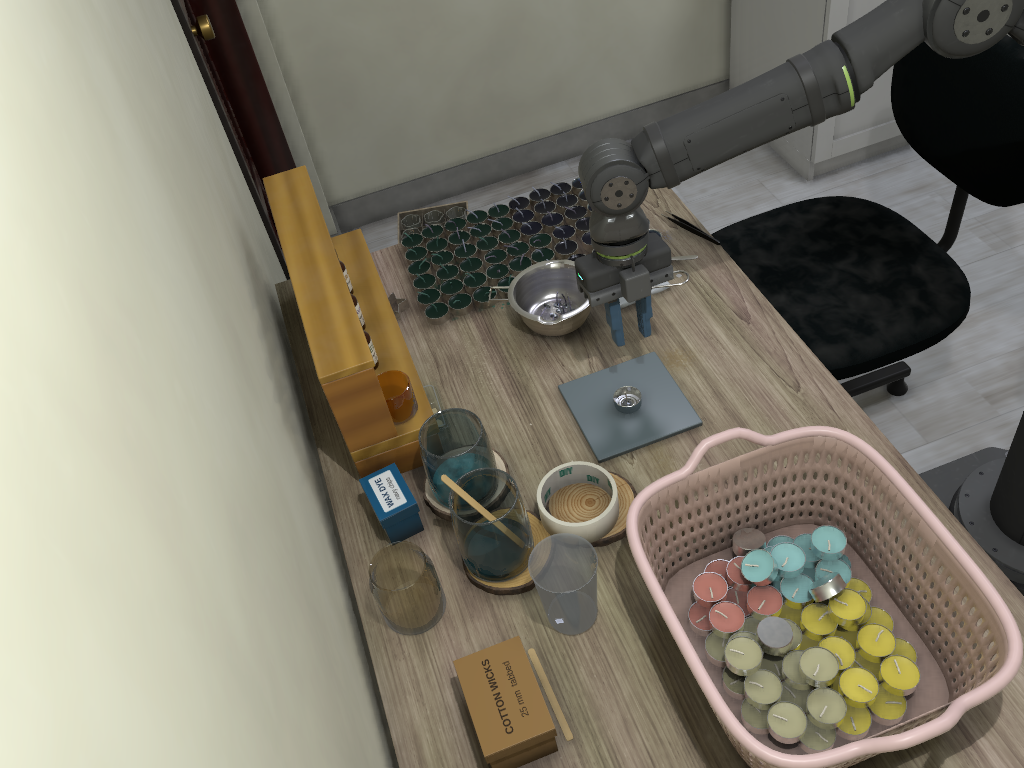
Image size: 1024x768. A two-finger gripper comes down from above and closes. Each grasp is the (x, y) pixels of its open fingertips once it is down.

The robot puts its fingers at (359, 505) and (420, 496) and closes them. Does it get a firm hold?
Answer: Yes

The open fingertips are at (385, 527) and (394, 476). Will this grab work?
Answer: No

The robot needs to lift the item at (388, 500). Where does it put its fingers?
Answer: [[366, 517], [418, 492]]

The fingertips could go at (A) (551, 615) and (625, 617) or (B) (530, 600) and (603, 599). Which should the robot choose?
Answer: B

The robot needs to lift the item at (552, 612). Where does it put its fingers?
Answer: [[531, 609], [608, 588]]

